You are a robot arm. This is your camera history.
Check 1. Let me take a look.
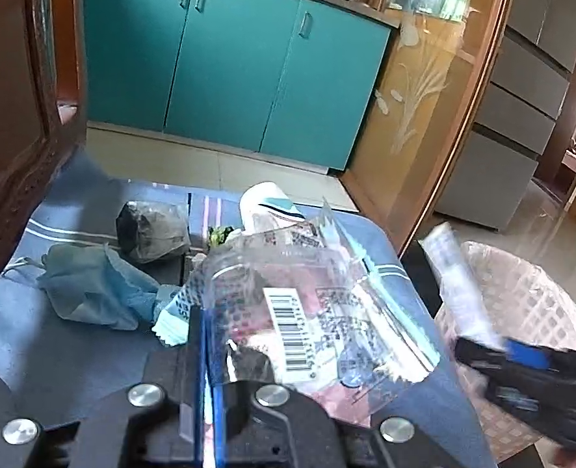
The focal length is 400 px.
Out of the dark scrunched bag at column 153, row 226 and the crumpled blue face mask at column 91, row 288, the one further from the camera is the dark scrunched bag.
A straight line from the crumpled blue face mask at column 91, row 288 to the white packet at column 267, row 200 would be 0.22 meters long.
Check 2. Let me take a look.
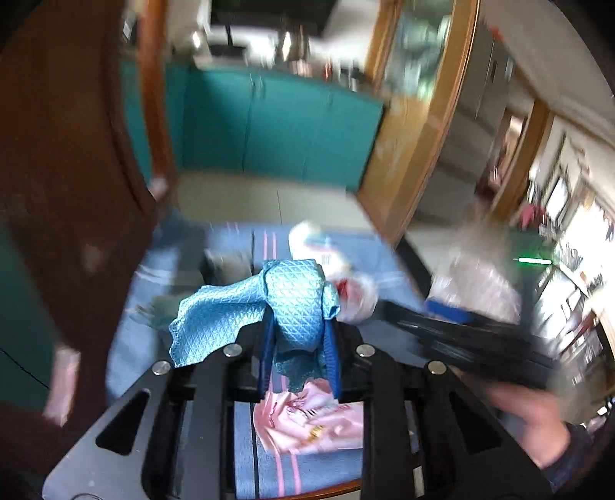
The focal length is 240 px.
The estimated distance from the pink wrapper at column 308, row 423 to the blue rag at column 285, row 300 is 0.12 meters.
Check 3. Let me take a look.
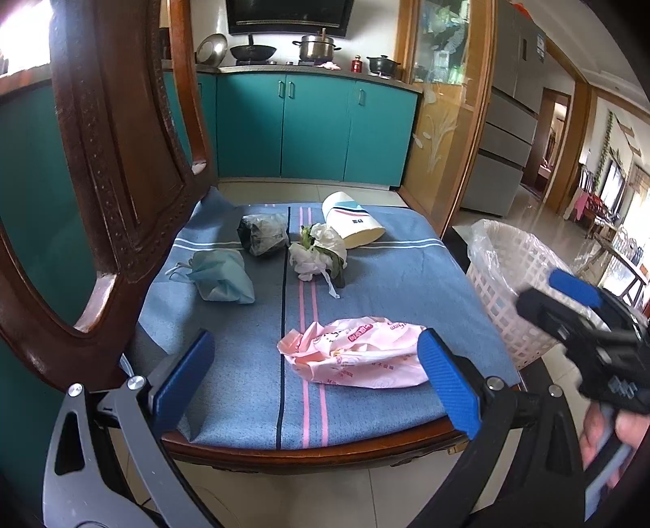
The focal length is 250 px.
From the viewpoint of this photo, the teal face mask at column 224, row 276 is 0.24 meters away.
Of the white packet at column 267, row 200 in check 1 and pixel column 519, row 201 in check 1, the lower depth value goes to the white packet at column 267, row 200 in check 1.
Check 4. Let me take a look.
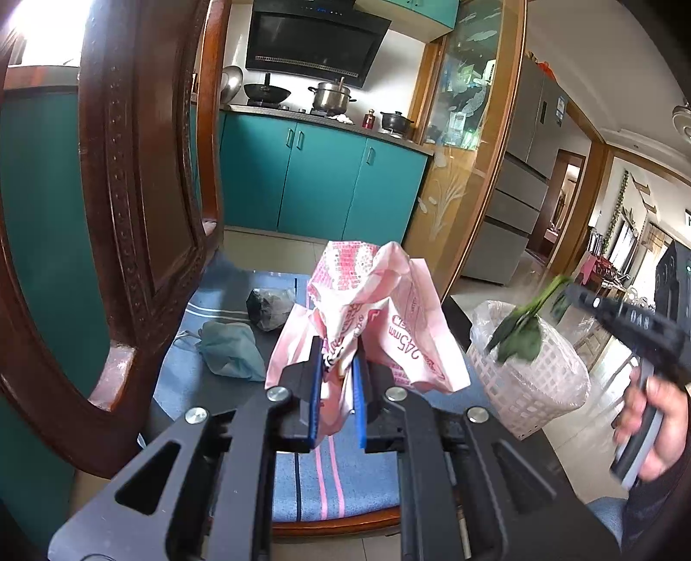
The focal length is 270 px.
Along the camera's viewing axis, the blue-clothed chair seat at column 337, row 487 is 0.18 meters out.
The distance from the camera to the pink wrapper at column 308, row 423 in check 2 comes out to 0.14 meters.
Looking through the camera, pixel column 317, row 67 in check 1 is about 1.57 meters away.
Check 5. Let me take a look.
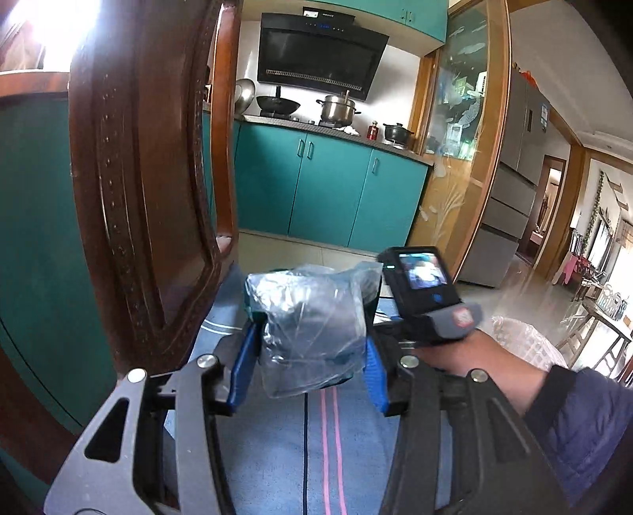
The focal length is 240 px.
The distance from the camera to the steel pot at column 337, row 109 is 1.47 meters.
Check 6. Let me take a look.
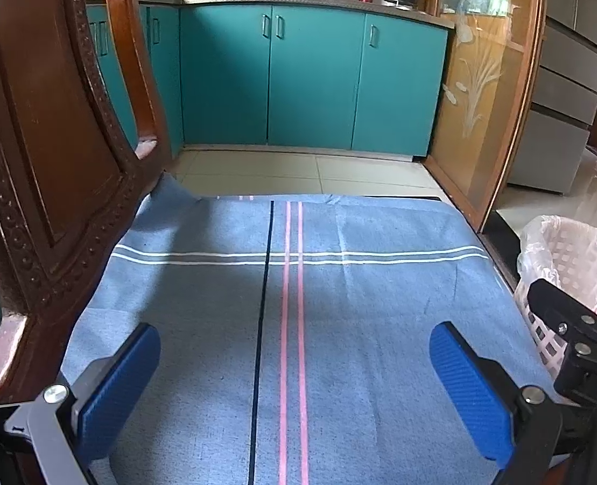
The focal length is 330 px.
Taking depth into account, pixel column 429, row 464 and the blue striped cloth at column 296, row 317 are 0.17 meters apart.
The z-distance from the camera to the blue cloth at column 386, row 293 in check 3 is 0.30 meters.
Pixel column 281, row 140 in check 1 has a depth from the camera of 1.72 meters.
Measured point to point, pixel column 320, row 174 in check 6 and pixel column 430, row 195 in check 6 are 0.52 meters apart.
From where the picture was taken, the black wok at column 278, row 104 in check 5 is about 1.39 meters away.
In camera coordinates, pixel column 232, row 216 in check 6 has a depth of 0.40 meters.
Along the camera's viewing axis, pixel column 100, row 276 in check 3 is 0.15 meters out.
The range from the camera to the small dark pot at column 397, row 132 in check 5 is 1.65 meters.
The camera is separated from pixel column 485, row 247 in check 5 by 1.49 meters.
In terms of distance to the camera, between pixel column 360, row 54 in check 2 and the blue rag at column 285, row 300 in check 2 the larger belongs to pixel column 360, row 54 in check 2.
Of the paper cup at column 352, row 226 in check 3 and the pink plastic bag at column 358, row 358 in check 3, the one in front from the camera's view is the pink plastic bag.
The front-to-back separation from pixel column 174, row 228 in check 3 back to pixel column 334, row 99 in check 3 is 1.02 meters.
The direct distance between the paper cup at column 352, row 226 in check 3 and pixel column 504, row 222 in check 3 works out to 2.03 meters.
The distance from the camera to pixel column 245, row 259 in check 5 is 1.35 meters.
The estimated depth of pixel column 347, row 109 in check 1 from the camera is 1.70 meters.
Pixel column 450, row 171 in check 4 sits 1.33 meters from the camera.
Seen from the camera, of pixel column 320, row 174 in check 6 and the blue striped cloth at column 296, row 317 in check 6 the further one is pixel column 320, row 174 in check 6.
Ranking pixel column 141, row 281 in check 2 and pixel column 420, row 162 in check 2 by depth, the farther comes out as pixel column 420, row 162 in check 2.
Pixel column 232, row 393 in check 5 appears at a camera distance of 0.07 meters.
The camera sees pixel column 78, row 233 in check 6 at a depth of 0.21 meters.
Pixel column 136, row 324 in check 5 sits 0.13 meters from the camera.
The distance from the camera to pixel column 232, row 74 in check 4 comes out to 1.23 meters.
